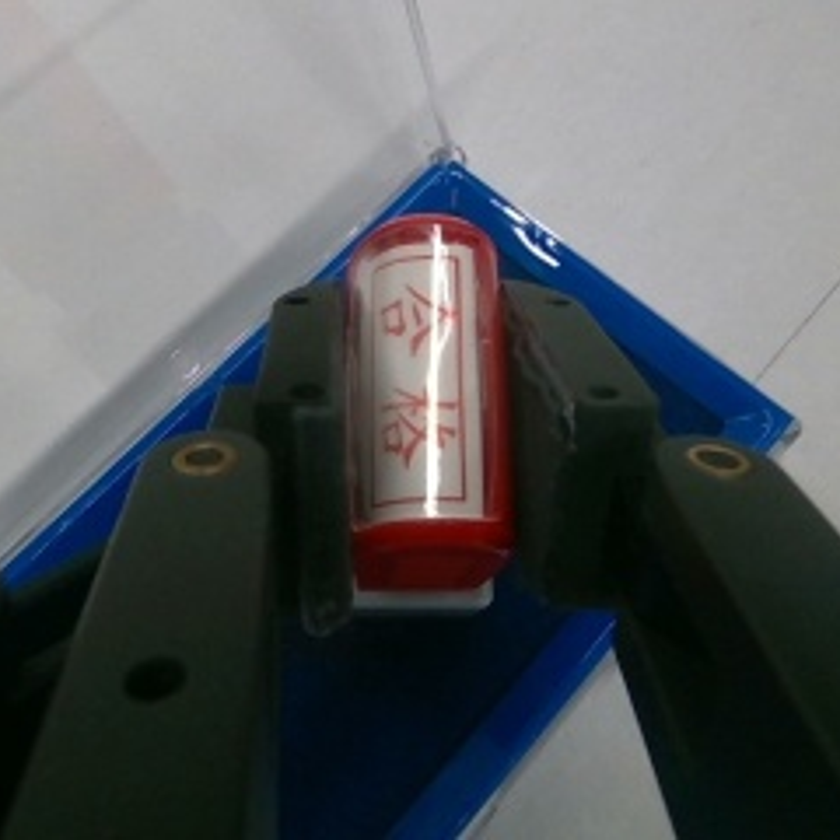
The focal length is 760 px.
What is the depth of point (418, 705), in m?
0.121
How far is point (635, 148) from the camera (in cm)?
17.0
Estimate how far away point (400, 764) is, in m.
0.118
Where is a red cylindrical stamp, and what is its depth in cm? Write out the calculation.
Pixel: (425, 365)
Edge pixels: (418, 217), (436, 588)
Size in the image = sqrt((436 - 418)^2 + (588 - 217)^2) = 371 px
True size ≈ 5.2 cm
Distance = focal length * true size / size in the image = 760 * 5.2 / 371 = 10.7 cm
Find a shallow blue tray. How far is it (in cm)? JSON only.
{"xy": [425, 698], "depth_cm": 12.1}
